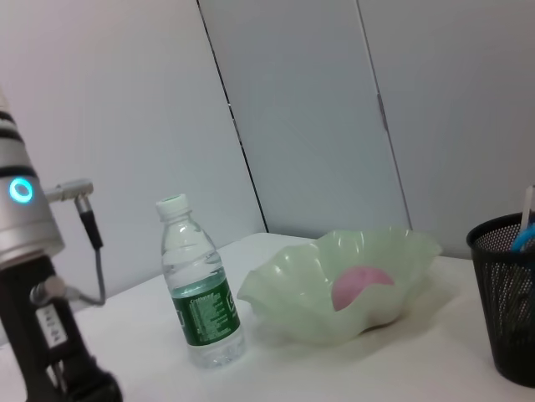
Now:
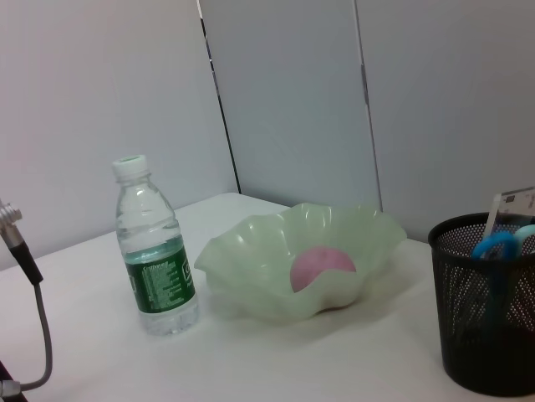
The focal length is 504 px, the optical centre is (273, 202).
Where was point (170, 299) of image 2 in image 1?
[217, 330]
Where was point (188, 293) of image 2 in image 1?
[234, 324]
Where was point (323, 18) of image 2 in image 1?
[336, 55]
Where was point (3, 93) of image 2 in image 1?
[41, 155]
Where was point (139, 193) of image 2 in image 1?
[181, 229]
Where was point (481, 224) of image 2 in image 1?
[513, 225]
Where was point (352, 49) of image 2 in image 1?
[366, 81]
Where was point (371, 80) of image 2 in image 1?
[388, 107]
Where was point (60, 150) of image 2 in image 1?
[96, 204]
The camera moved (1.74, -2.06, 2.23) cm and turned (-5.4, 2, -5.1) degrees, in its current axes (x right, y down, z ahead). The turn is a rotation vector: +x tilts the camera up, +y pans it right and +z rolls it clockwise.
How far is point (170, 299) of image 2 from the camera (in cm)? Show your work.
In image 1: (217, 330)
Lens distortion: small
Corrected for the turn = (217, 330) rotated by (5.4, -2, 5.1) degrees = (191, 275)
Disparity in y = 275 - 299 = -24 px
Pixels from centre = 275 - 202 = 73 px
Depth = (focal length * move down - pixels from centre * move ahead) / disparity = (504 * (-2.06) - 73 * 2.23) / (-24) = (-1038.24 - 162.79) / (-24) = -1201.03 / (-24) = 50.0 cm
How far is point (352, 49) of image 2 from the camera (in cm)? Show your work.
In image 1: (366, 81)
Lens distortion: small
Corrected for the turn = (366, 81) rotated by (5.4, -2, 5.1) degrees = (363, 39)
Disparity in x = 363 - 352 = 11 px
Pixels from centre = 363 - 273 = 90 px
Depth = (focal length * move right - pixels from centre * move ahead) / disparity = (504 * 1.74 - 90 * 2.23) / 11 = (876.96 - 200.7) / 11 = 676.26 / 11 = 61.5 cm
